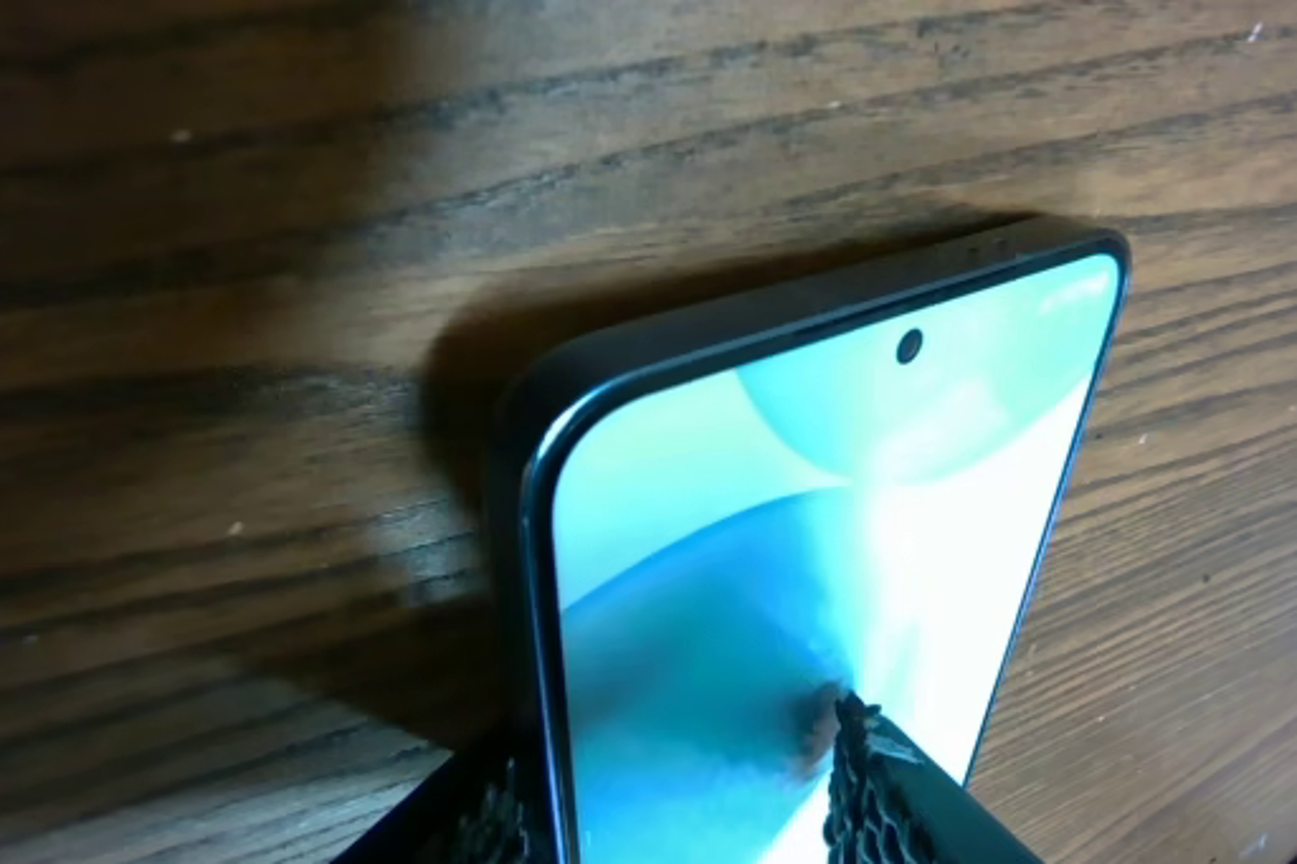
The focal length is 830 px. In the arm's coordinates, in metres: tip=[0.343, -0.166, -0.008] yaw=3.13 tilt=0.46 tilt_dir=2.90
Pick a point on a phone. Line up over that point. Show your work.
Phone: at (784, 454)
Going straight down, the gripper lands at: (685, 749)
Error right in the image ~ 0.010 m
Error up in the image ~ 0.039 m
Image right, in the arm's axes = (cos(yaw), sin(yaw)) = (cos(3.13), sin(3.13)) = (-1.000, 0.012)
Image up, in the arm's axes = (-sin(yaw), cos(yaw)) = (-0.012, -1.000)
Move = error right * image right + error up * image up = 0.010 * (-1.000, 0.012) + 0.039 * (-0.012, -1.000) = (-0.010, -0.039) m
Goal = tip + move = (0.343, -0.166) + (-0.010, -0.039) = (0.333, -0.205) m
Length of the move = sqrt((-0.010)**2 + (-0.039)**2) = 0.040 m
Lined up to begin with (within 0.02 m)? 0.040 >= 0.02, so no
